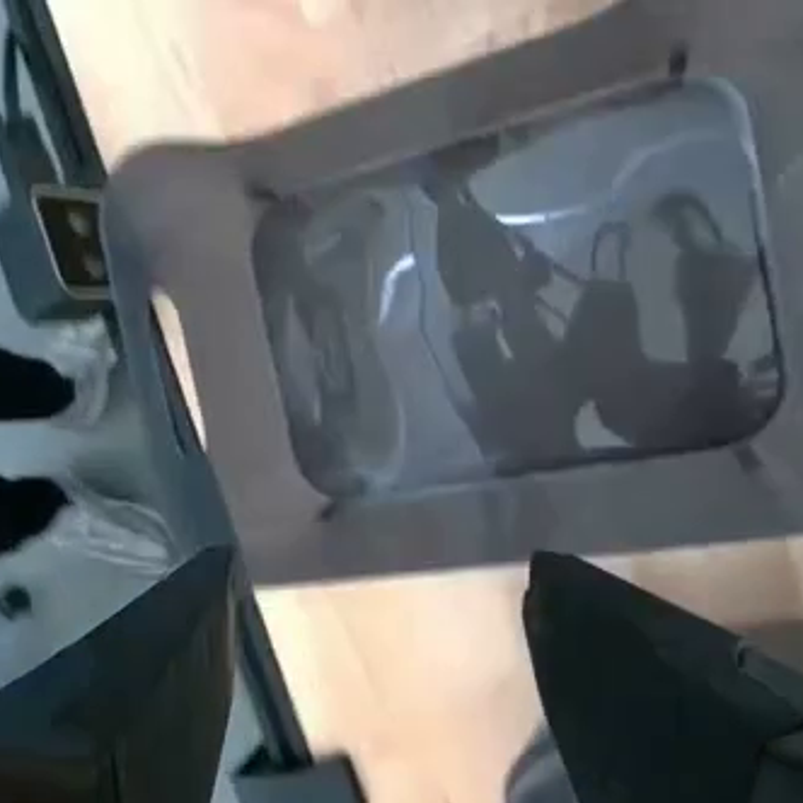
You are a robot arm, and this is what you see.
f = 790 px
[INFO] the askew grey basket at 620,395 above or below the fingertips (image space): above
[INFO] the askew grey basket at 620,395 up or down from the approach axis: down
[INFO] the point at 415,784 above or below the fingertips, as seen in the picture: below
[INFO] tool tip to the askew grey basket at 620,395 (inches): 7.6
